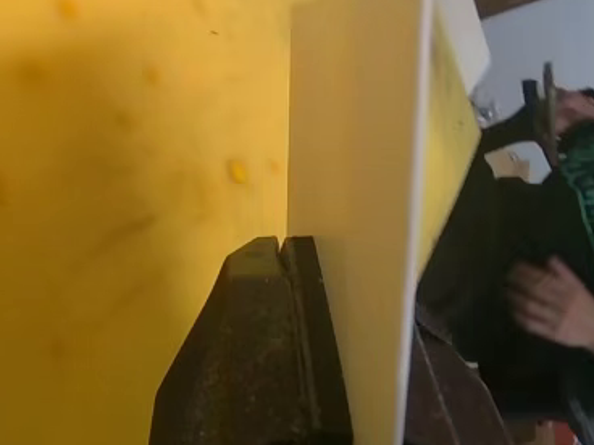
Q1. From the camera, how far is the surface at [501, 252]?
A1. The depth is 94.7 cm.

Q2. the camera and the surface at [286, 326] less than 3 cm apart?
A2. nope

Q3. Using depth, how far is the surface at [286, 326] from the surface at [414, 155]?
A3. ~2.4 cm

